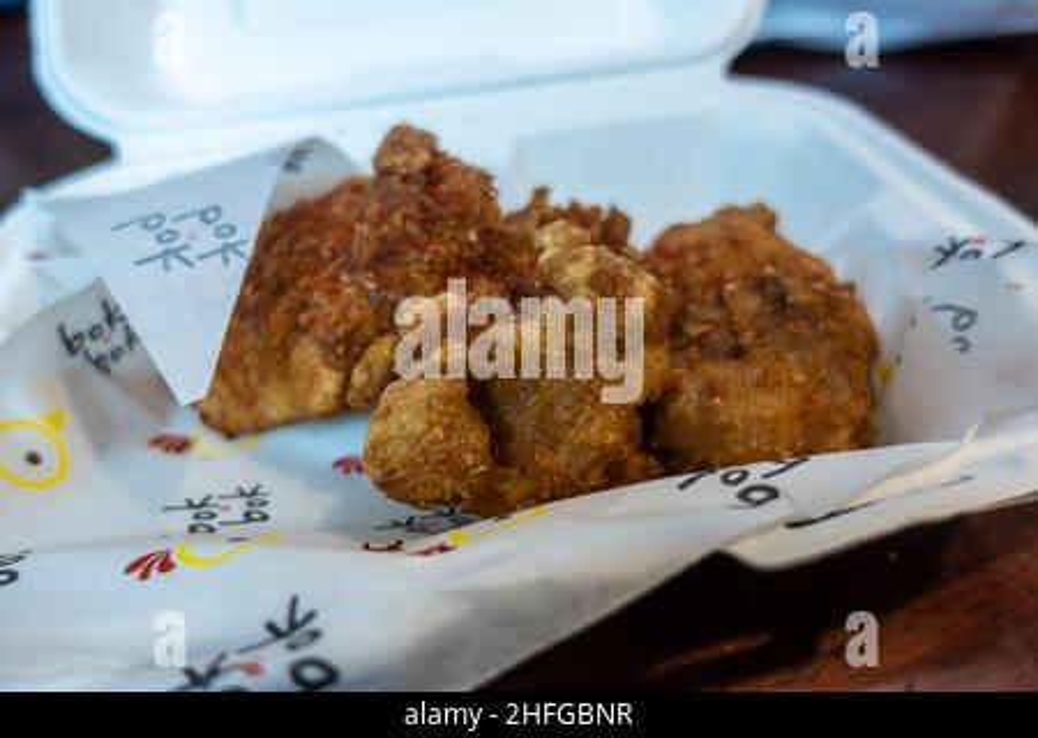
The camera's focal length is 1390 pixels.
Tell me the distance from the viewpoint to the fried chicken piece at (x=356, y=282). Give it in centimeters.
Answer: 33.0 cm, roughly.
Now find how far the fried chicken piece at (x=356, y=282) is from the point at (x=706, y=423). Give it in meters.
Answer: That's roughly 0.089 m.
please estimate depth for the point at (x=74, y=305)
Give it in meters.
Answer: Estimated at 0.351 m.
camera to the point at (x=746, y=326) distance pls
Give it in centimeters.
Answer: About 32.9 cm from the camera.
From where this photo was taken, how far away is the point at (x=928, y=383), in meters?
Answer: Close to 0.336 m.
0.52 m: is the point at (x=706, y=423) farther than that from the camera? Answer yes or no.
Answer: No
